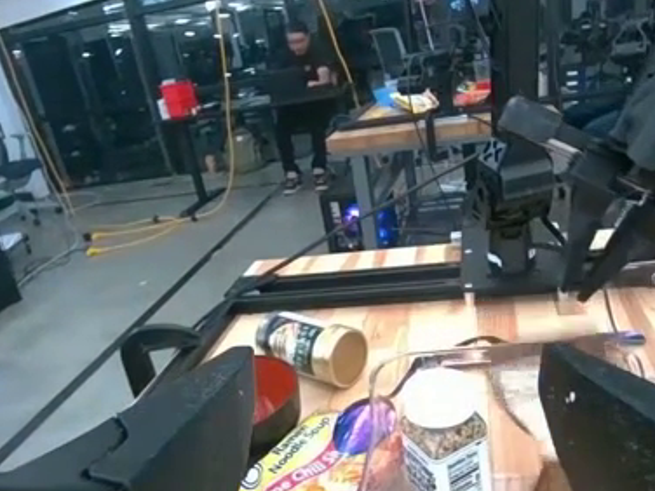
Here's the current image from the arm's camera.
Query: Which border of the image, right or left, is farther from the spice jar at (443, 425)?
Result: left
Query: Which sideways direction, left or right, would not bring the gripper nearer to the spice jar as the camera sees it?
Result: left
